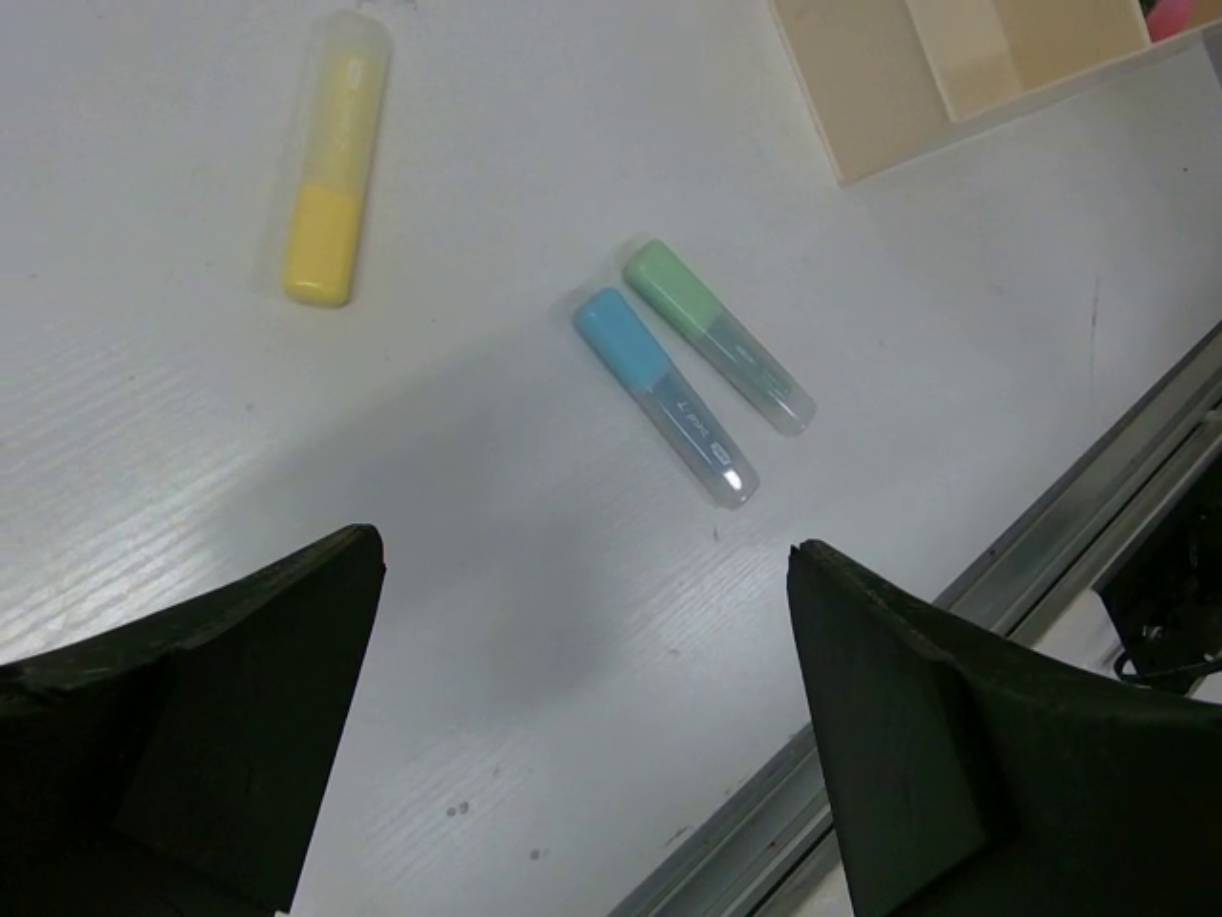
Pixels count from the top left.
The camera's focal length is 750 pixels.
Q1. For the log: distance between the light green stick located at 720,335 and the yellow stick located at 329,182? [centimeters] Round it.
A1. roughly 18 centimeters

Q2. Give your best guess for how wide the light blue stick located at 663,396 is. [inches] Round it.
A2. About 1 inch, judging by the image.

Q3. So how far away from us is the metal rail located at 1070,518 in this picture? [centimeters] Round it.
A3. The camera is 47 centimeters from the metal rail located at 1070,518.

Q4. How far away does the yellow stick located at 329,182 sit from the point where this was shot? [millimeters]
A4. I'd say 283 millimeters.

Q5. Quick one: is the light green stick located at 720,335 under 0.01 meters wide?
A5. no

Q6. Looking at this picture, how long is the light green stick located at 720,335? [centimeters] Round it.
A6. I'd guess 12 centimeters.

